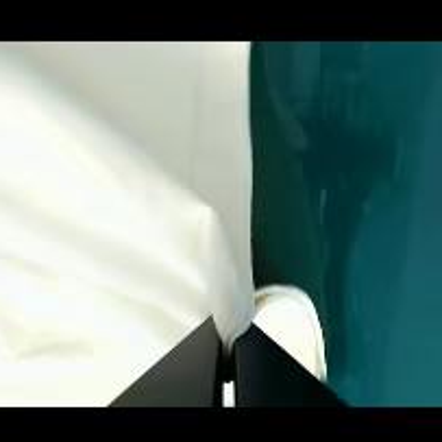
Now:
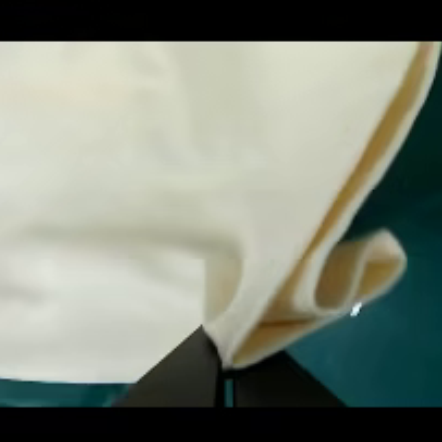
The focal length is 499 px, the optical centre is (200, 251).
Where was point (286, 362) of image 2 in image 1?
on the gripper
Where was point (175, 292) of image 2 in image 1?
[135, 354]
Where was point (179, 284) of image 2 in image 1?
[140, 347]
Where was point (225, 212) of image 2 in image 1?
[186, 296]
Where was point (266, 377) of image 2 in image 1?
on the gripper
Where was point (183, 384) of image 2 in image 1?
on the gripper
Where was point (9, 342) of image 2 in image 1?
out of view
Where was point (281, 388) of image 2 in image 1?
on the gripper
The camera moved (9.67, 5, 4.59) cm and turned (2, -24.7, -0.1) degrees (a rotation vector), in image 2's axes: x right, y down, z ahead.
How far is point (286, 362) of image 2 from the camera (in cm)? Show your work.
Match in image 1: it moves with the camera, so can't triangulate
Depth ≈ 12.9 cm
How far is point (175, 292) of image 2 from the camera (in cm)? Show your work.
Match in image 1: (135, 354)
Lens distortion: small
Corrected for the turn = (135, 354) rotated by (-2, 24.7, 0.1) degrees = (355, 377)
Parallax in x = 355 − 175 = 180 px
Pixels from centre = 355 − 200 = 155 px
Depth = (focal length × move right − pixels from centre × move ahead) / parallax = (499 × 9.67 − 155 × 4.59) / 180 = (4825.33 − 711.45) / 180 = 4113.88 / 180 = 22.9 cm
